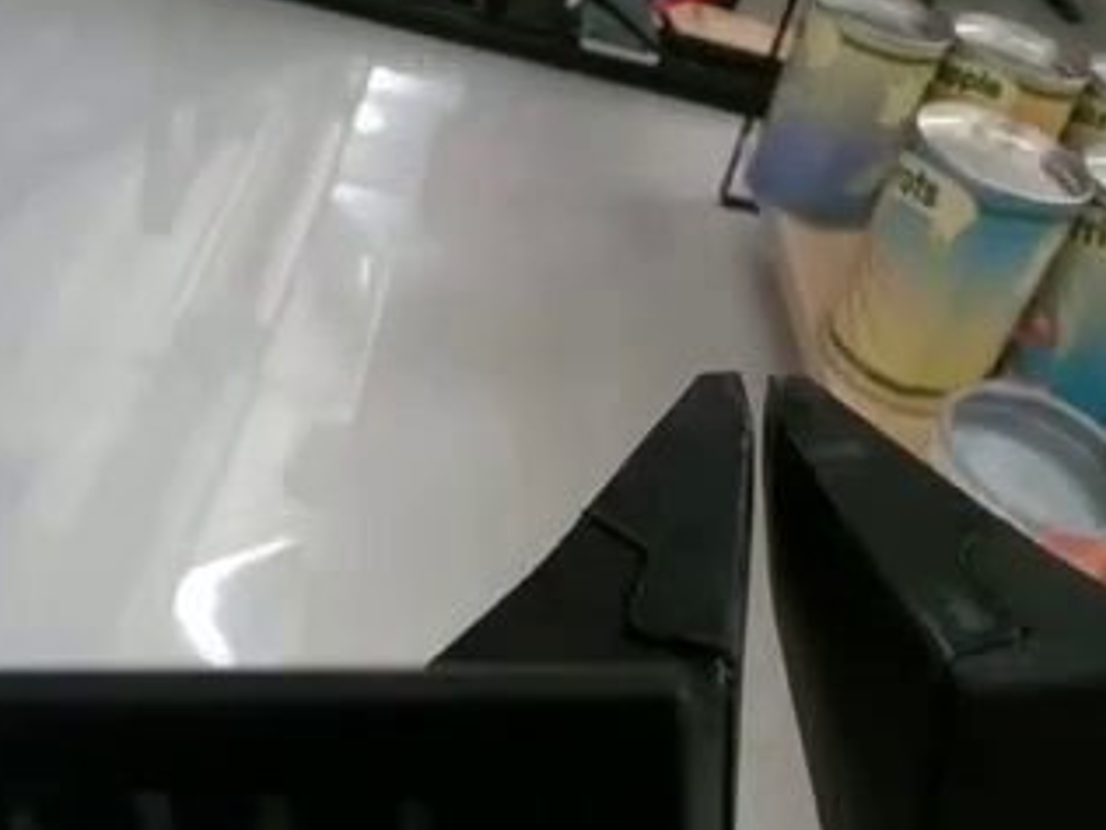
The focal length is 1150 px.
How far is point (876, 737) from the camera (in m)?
0.071
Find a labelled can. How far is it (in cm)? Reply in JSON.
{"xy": [992, 190], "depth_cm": 38.1}
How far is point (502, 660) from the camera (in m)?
0.059
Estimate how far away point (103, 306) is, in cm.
42.1
